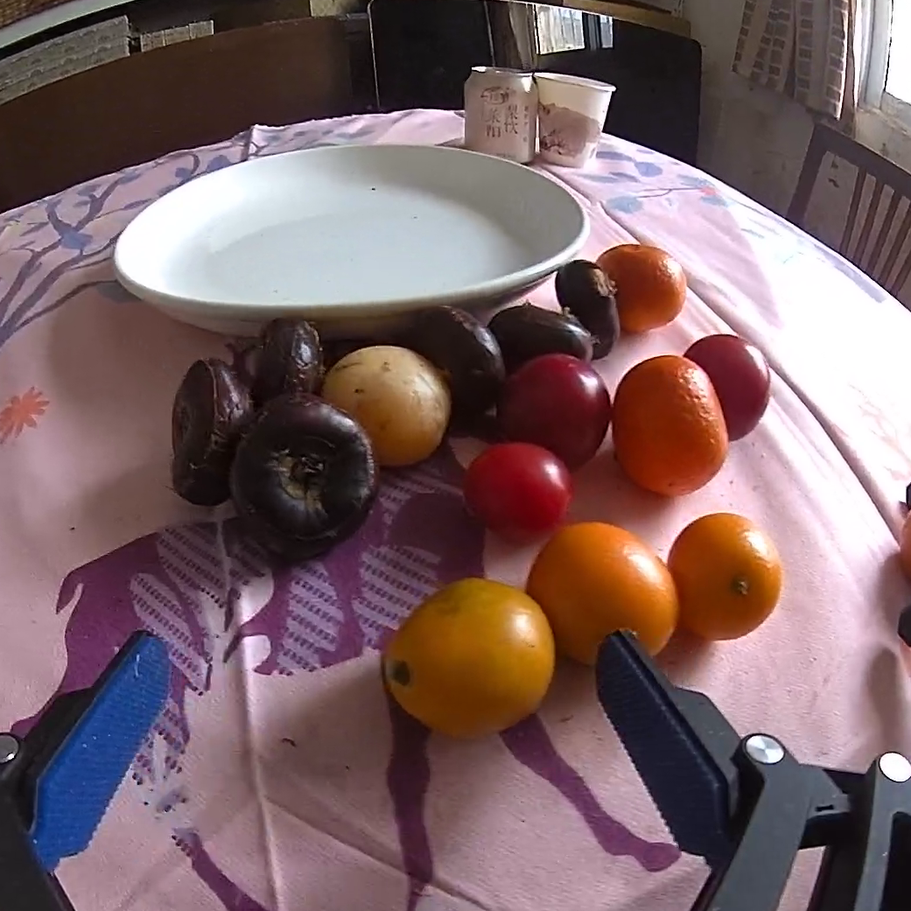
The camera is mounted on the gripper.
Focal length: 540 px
The real width of the dark wrinkled fruit at (302, 468) is roughly 4 cm.
The z-distance from the camera to the small dark fruit at (585, 290) is 19 cm.
Of the two, the yellow fruit at (467, 665) and the dark wrinkled fruit at (302, 468), the one nearest the camera is the yellow fruit.
